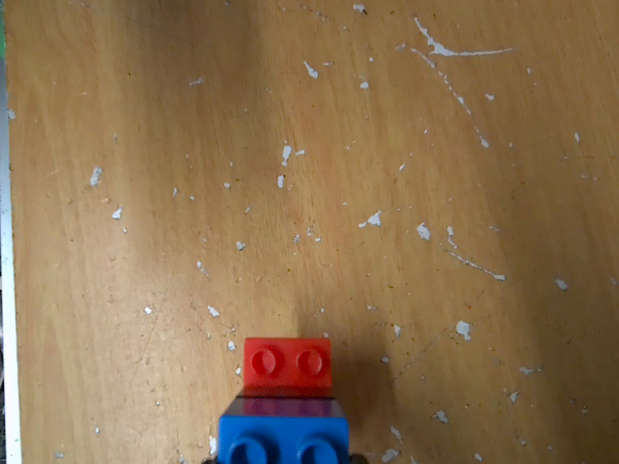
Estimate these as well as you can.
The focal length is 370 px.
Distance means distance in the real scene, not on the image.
the point at <266, 345> → the point at <206, 372> length:
7.2 centimetres
the point at <272, 244> camera range:
19.8 centimetres
the point at <251, 452> z distance from camera:
8.4 centimetres
